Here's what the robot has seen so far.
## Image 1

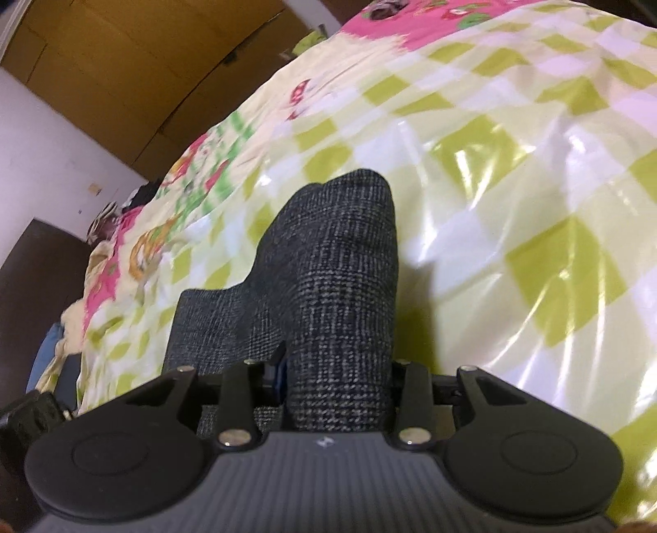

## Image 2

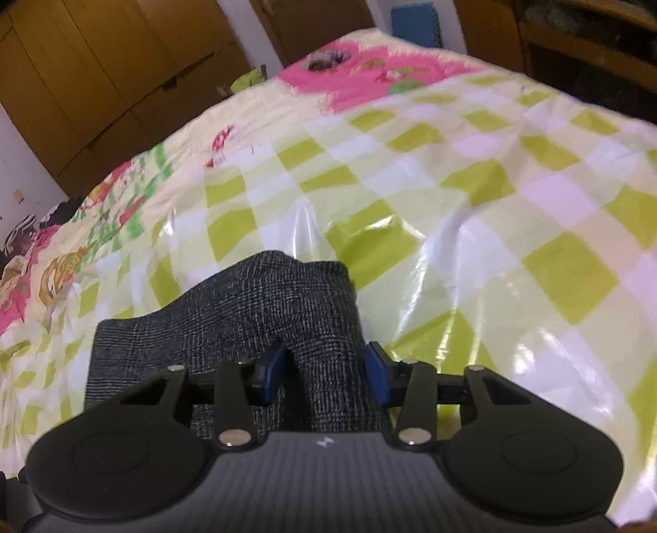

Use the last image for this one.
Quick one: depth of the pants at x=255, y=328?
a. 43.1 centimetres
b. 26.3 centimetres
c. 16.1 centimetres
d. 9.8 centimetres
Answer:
c
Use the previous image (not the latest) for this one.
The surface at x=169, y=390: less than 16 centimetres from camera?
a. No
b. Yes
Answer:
b
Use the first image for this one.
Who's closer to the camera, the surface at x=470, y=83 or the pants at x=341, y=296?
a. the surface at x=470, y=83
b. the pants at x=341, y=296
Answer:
b
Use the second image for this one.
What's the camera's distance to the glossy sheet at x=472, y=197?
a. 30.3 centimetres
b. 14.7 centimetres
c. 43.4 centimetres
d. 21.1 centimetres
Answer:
d
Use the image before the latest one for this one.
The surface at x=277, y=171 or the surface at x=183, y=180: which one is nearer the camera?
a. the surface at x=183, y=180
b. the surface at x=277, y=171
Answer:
b
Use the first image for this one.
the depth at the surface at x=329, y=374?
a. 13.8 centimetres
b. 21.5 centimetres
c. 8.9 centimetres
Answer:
c
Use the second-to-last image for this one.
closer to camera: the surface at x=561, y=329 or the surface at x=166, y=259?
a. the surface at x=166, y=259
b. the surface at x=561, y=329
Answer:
b
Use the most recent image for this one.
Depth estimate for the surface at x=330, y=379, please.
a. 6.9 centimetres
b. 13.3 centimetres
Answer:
b
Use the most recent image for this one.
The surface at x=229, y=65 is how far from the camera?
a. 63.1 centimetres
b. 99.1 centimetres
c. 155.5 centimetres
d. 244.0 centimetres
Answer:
c
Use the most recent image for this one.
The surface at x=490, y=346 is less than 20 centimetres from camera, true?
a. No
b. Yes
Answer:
b
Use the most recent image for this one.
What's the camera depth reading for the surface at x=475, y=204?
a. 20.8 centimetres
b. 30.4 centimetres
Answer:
a
